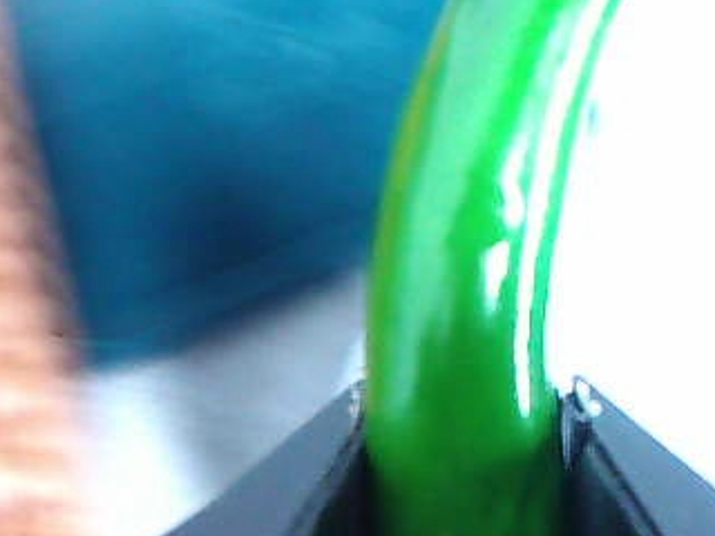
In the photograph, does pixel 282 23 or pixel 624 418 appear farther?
pixel 282 23

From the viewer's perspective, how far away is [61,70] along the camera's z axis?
1.047 ft

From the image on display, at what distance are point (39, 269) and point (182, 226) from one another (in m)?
0.045

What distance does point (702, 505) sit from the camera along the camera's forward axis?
94mm

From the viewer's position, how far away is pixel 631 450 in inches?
4.28

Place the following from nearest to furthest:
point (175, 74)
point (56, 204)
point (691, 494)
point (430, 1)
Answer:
1. point (691, 494)
2. point (56, 204)
3. point (175, 74)
4. point (430, 1)

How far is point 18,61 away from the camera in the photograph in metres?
0.313

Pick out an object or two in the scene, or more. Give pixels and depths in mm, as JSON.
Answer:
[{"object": "pepper", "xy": [490, 269], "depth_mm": 105}]

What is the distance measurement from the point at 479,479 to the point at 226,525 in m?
0.028

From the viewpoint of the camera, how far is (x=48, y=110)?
31.5 centimetres

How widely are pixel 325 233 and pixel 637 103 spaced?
191 millimetres

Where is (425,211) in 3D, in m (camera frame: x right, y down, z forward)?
(0.007, -0.006, 0.107)

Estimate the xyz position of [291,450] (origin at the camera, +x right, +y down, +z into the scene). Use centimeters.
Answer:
(-0.7, 1.9, 11.2)

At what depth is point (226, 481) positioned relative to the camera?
322mm

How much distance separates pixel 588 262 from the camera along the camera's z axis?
0.431 m

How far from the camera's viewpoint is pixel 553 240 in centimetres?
10.8

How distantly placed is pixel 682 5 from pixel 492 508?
44.7cm

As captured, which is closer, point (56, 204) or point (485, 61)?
point (485, 61)
